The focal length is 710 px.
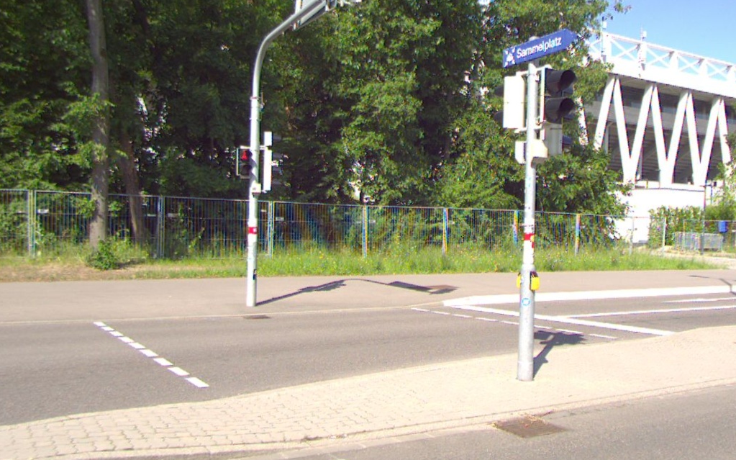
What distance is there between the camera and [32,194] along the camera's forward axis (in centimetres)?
2008

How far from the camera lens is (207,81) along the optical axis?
24345mm

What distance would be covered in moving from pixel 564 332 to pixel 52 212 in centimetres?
1601

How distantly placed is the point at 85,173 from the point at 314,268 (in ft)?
27.2

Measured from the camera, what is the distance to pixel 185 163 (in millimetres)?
22197

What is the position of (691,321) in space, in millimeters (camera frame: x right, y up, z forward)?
(5147, -1391, 11178)

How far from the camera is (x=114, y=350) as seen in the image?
877cm

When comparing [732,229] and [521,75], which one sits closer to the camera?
[521,75]

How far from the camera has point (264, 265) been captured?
64.7ft

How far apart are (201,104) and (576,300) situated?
1334 centimetres

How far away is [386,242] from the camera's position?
23.8m

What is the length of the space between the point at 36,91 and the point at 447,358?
1837 centimetres

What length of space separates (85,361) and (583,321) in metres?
7.89

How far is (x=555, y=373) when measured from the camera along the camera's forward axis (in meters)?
7.43

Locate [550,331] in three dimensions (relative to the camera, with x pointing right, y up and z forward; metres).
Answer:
(2.74, -1.47, 10.61)

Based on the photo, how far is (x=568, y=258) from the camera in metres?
25.6

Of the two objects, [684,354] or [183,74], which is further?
[183,74]

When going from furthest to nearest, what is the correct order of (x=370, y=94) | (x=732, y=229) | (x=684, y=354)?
1. (x=732, y=229)
2. (x=370, y=94)
3. (x=684, y=354)

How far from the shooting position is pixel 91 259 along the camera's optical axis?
716 inches

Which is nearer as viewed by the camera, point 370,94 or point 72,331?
point 72,331

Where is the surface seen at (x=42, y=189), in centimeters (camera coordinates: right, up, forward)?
(-933, 111, 2043)

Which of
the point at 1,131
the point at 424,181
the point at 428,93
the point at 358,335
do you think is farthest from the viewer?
the point at 428,93

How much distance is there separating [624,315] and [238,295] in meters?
7.84
